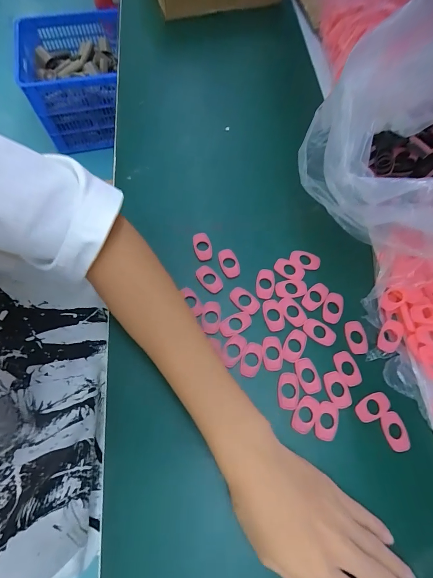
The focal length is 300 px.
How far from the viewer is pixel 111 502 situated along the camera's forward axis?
27.1 centimetres

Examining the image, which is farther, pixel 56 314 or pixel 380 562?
pixel 56 314

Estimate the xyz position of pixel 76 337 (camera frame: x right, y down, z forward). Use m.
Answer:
(-0.177, 0.061, 0.375)

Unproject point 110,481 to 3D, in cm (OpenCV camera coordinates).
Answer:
(-9.8, 17.9, 27.7)

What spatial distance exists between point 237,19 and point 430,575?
746 millimetres

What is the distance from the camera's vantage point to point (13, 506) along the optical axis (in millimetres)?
226

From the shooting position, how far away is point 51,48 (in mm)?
1370

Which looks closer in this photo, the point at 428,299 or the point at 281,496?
the point at 281,496

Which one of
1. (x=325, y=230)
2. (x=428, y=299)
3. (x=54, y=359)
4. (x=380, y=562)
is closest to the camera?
(x=380, y=562)

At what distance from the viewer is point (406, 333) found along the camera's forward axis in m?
0.292

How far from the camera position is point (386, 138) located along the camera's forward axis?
0.341 metres

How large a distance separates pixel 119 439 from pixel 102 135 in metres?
1.427

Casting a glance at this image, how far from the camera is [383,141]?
0.344m

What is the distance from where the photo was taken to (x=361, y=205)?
26.0 cm

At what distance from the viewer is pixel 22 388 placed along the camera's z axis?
0.281 metres

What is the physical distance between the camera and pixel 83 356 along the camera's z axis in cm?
38.0

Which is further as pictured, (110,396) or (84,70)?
(84,70)

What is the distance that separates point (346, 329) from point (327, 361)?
0.039 meters

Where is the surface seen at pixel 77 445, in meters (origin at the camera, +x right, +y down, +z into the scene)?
(-0.144, 0.163, 0.309)

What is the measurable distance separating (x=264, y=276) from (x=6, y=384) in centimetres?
25.9

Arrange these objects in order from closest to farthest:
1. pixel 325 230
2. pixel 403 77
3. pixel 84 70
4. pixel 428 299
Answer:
pixel 403 77
pixel 428 299
pixel 325 230
pixel 84 70

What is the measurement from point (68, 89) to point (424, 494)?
149.5 centimetres

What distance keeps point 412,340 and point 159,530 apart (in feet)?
0.951
